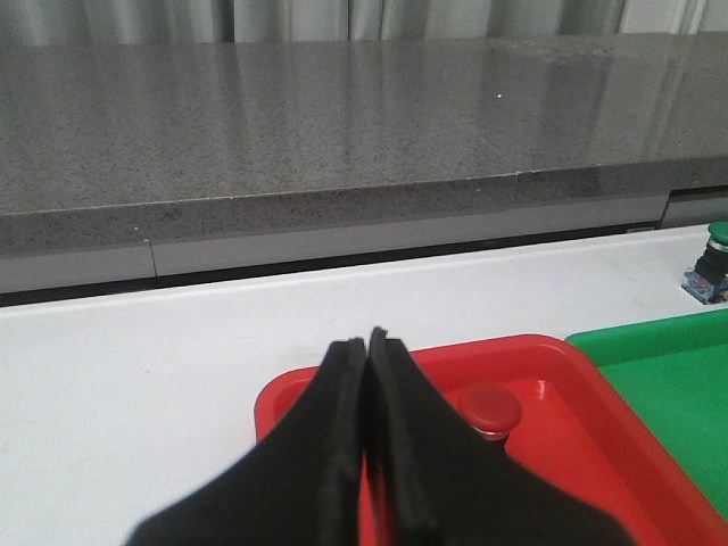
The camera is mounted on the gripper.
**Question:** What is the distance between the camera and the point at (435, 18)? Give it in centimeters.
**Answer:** 112.7 cm

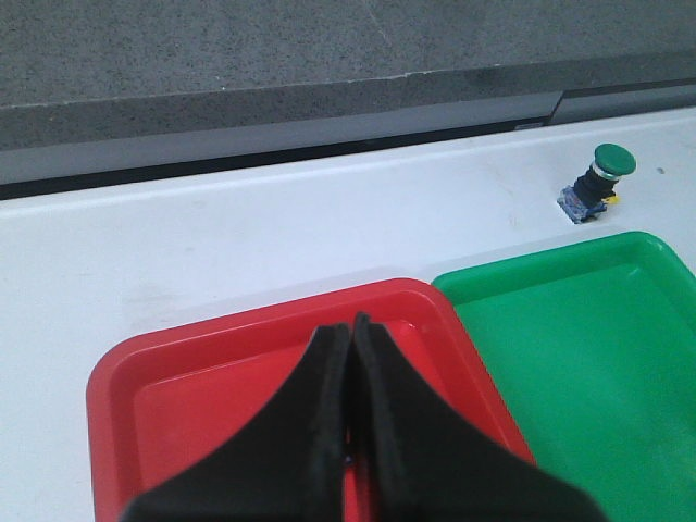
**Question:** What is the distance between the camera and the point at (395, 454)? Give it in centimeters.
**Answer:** 6.9 cm

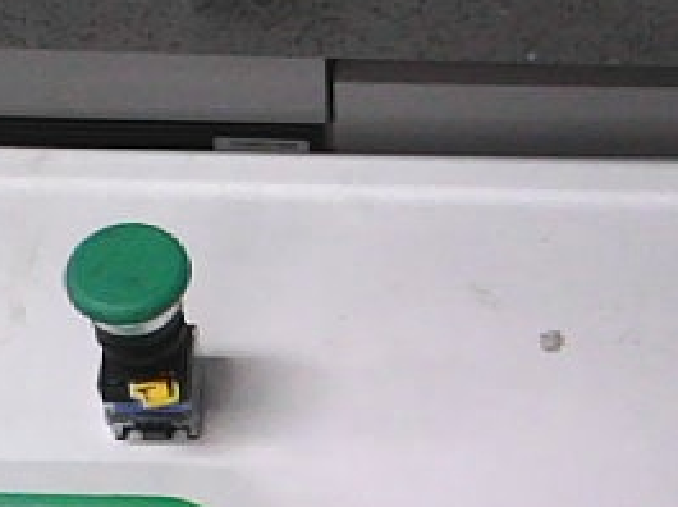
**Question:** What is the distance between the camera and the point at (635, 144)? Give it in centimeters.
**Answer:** 52.8 cm

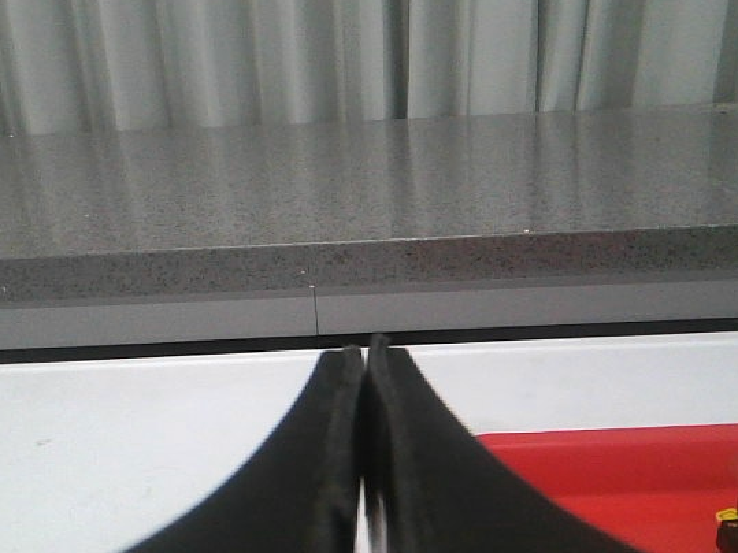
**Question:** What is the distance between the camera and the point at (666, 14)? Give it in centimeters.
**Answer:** 108.5 cm

